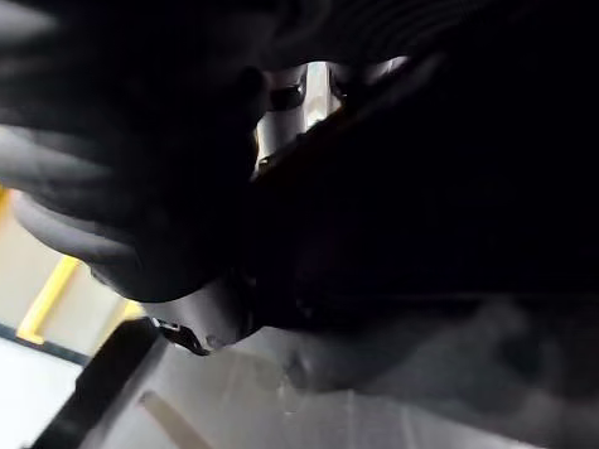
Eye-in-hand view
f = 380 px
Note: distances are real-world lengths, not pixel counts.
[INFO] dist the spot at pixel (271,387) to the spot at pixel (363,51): 7.1 centimetres
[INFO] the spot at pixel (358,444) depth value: 6.4 centimetres
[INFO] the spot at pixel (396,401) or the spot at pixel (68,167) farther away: the spot at pixel (396,401)
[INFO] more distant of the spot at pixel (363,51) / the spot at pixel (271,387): the spot at pixel (271,387)
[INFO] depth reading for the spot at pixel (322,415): 7.3 centimetres
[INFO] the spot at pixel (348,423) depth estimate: 6.8 centimetres
